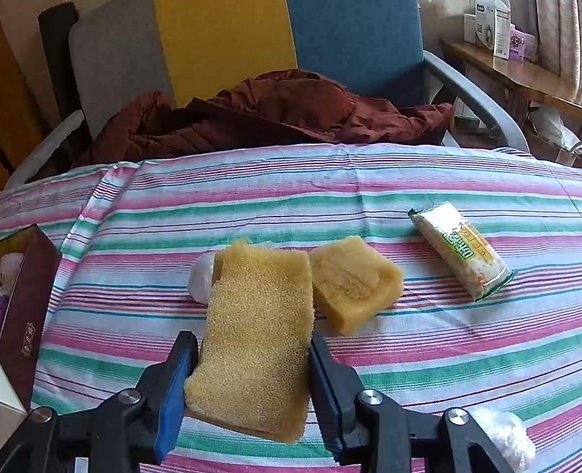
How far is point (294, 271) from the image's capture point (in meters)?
0.117

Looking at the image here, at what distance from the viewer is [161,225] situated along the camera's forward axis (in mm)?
304

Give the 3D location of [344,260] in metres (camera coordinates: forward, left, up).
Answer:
(0.220, -0.040, -0.017)

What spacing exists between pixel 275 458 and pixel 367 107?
537 millimetres

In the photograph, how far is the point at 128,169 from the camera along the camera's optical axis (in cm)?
40.5

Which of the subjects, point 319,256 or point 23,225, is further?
point 23,225

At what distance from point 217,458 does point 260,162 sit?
315mm

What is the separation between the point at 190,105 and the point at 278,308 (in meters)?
0.493

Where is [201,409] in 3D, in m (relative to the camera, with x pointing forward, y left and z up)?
(0.086, 0.029, -0.058)

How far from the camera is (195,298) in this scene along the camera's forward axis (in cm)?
22.4

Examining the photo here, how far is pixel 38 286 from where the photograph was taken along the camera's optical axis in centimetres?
22.9

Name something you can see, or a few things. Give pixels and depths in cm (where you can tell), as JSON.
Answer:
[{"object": "white wad", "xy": [202, 284]}, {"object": "yellow sponge", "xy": [255, 337], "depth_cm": 10.2}, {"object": "wrapped snack pack", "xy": [460, 252], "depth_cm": 22.7}, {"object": "brown jacket", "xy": [270, 110], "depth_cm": 45.8}, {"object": "striped bedcover", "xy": [453, 357], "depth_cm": 18.7}]

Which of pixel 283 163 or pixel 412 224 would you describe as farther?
pixel 283 163

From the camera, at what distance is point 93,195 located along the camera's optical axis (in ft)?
1.181

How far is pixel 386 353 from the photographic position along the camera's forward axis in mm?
197

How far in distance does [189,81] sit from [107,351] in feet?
2.686

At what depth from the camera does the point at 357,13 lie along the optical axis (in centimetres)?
65.2

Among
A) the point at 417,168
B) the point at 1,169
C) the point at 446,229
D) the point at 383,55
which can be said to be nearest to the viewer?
the point at 446,229
